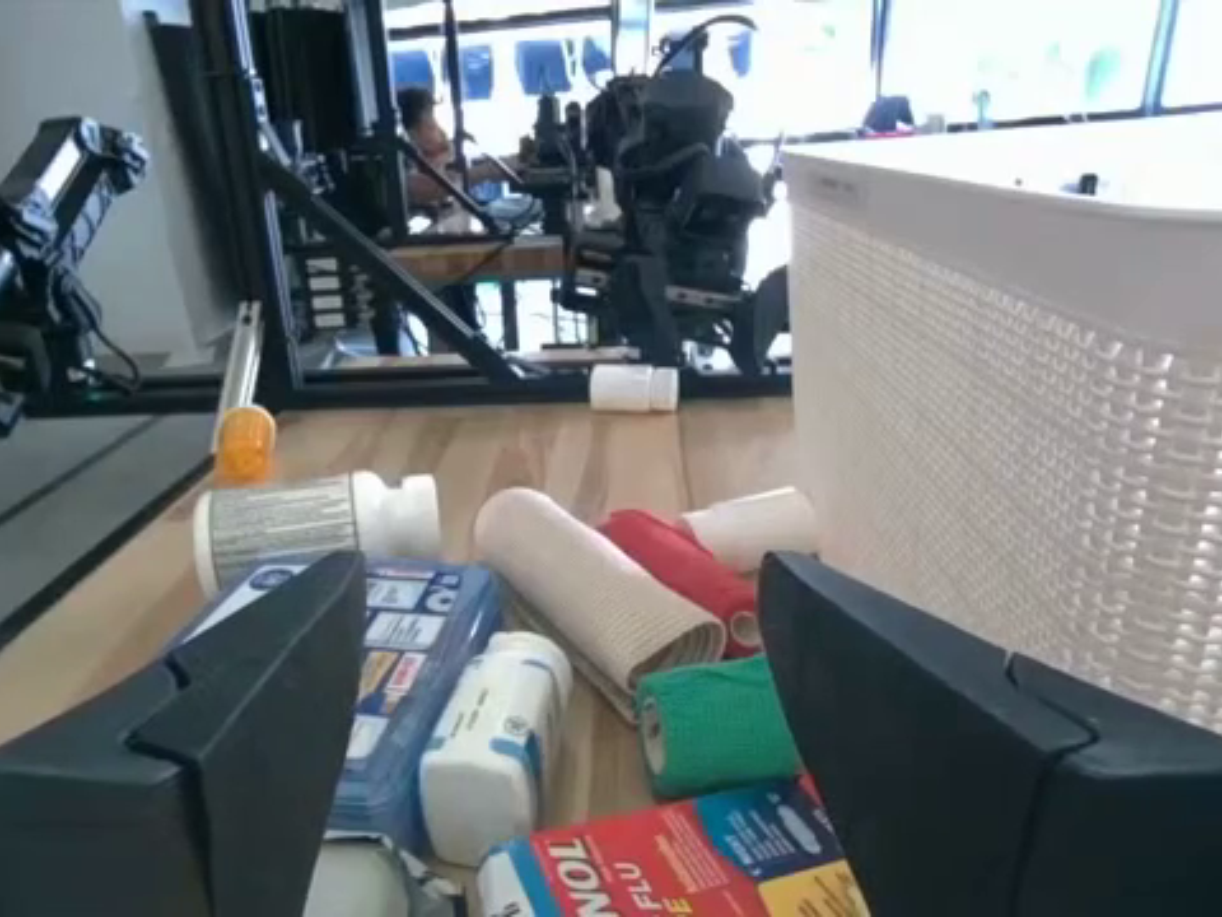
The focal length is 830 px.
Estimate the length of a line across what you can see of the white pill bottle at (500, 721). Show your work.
Actual size: about 8.9 cm
Edge pixels: (456, 861), (528, 633)
Apparent size = sqrt((528 - 456)^2 + (861 - 633)^2) = 239 px
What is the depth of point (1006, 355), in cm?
20.0
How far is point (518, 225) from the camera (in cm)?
179.0
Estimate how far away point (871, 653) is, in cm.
8.0
